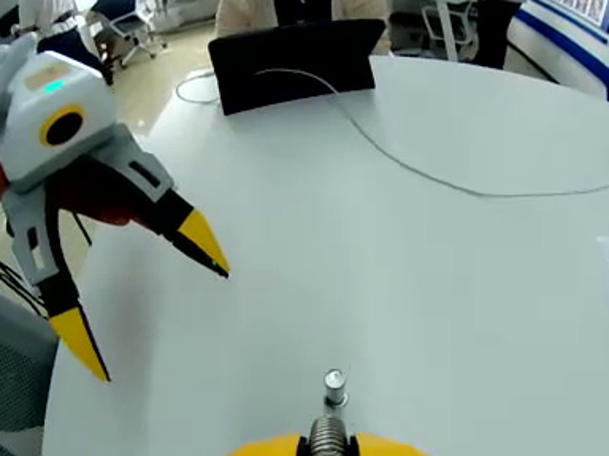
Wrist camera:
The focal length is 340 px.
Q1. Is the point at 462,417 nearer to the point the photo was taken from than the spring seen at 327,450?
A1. No.

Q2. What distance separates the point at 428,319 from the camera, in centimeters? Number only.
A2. 24

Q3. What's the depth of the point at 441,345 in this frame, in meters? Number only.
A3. 0.22

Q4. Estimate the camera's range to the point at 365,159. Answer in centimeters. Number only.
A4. 36

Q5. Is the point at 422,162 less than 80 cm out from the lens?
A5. Yes.

